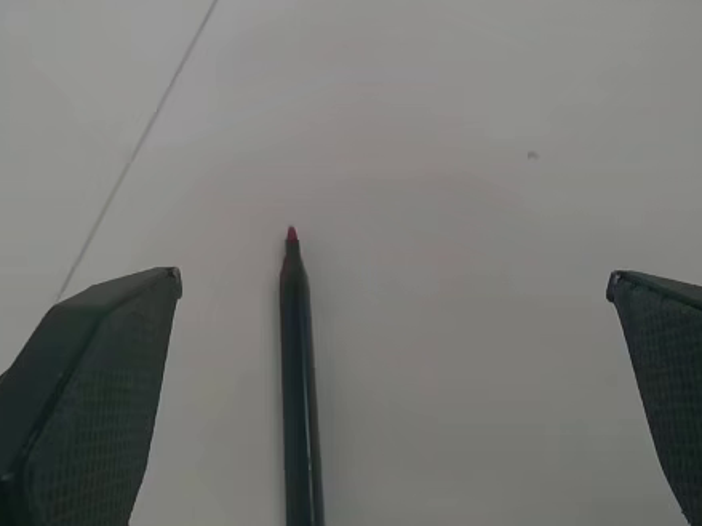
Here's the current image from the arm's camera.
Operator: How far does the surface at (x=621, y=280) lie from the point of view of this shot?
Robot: approx. 10.3 cm
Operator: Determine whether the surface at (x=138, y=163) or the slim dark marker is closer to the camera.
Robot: the slim dark marker
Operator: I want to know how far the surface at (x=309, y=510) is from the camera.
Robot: approx. 17.8 cm
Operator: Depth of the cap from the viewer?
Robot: cap not found
